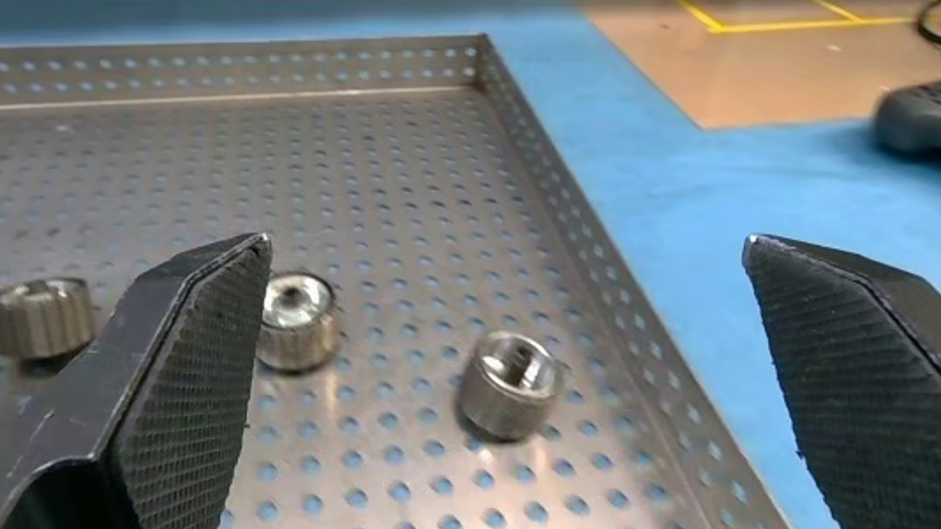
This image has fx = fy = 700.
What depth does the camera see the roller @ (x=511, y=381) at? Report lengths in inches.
9.9
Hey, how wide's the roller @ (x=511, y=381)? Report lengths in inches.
1.3
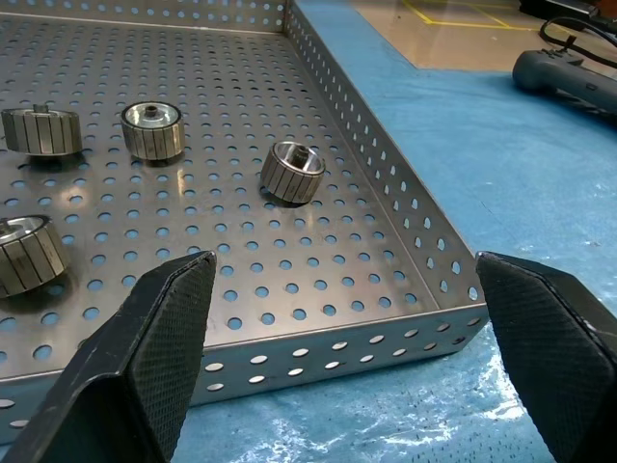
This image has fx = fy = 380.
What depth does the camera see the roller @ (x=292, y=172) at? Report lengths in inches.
8.4
